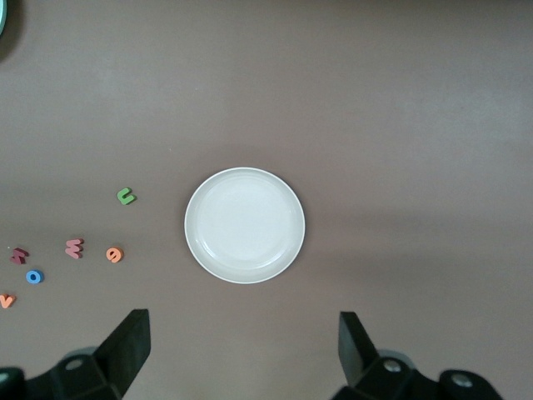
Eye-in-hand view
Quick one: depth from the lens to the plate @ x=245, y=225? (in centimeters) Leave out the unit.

55.0

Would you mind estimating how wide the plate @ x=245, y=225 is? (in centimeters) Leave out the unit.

19.9

